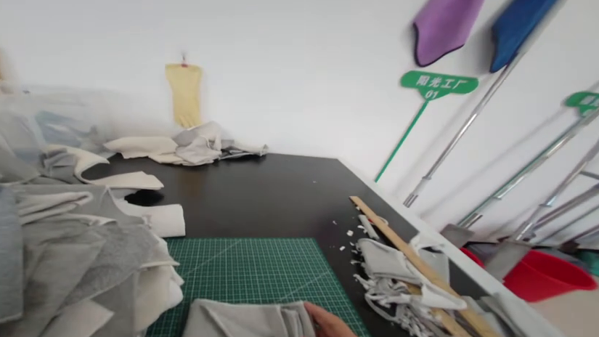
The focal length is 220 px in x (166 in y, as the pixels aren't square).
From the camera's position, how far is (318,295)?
32.5 cm

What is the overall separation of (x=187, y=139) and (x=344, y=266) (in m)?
0.85

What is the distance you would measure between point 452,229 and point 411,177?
50.7cm

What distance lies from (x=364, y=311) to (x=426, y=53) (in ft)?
3.66

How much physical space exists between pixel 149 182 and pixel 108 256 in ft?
1.35

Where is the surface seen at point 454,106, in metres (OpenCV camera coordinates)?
(0.648, -0.333, 1.221)

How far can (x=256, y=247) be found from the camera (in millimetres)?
407

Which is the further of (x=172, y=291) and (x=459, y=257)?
(x=459, y=257)

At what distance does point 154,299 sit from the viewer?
0.648ft

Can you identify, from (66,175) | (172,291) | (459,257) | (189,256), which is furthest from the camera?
(459,257)

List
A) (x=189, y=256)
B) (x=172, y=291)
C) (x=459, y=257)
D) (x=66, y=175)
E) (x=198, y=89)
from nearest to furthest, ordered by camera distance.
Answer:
(x=172, y=291) < (x=189, y=256) < (x=66, y=175) < (x=459, y=257) < (x=198, y=89)

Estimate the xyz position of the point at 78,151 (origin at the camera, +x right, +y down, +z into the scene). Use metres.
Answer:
(-0.516, -0.059, 0.448)

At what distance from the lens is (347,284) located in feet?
1.20

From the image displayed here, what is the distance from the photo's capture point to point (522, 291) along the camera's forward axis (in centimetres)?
163.6

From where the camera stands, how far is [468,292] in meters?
0.43

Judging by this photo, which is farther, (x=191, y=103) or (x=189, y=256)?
(x=191, y=103)

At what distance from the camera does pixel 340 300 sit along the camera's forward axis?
328 mm

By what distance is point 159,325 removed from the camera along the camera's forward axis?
0.21 metres

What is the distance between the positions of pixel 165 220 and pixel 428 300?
0.49 meters

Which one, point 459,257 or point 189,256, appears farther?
point 459,257

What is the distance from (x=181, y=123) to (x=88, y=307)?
1015mm

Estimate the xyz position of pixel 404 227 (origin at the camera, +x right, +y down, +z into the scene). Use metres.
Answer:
(0.262, 0.207, 0.613)

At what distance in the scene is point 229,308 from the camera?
0.24 meters
